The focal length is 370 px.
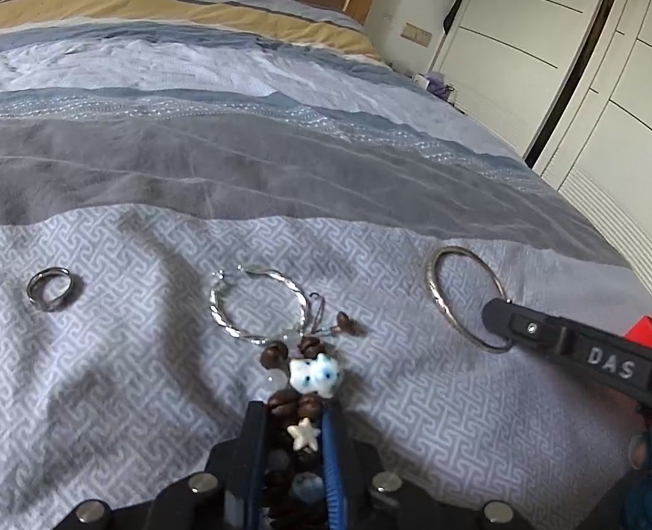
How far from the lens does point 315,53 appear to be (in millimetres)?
836

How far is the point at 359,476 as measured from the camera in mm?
75

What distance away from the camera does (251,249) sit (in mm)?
161

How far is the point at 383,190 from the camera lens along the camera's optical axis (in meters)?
0.251

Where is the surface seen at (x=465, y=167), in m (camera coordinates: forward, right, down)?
(0.395, 0.160, -0.115)

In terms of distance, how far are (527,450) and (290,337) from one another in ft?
0.363

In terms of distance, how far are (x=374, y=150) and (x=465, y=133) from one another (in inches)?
14.94

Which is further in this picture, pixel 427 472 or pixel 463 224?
pixel 463 224

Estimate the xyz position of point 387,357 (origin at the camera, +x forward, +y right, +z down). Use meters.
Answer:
(0.139, 0.024, 0.035)

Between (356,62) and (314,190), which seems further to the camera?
(356,62)

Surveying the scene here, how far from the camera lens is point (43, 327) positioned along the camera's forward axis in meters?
0.097

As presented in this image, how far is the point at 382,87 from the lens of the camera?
2.376ft

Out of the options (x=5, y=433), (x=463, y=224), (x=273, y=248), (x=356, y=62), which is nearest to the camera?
(x=5, y=433)

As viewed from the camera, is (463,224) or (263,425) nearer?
(263,425)

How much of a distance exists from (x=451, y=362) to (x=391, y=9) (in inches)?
73.66

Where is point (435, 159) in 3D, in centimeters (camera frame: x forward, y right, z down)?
(36.9, 11.6, -11.3)

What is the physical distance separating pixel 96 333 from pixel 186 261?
4.9cm

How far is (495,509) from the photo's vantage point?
60mm

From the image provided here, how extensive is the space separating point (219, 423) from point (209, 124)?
0.230m

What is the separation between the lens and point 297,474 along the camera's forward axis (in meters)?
0.093

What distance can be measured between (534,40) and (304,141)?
1.526 meters

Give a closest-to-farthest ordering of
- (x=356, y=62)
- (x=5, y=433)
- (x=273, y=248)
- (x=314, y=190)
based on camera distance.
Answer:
(x=5, y=433) → (x=273, y=248) → (x=314, y=190) → (x=356, y=62)

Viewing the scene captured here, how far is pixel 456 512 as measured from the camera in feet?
0.211
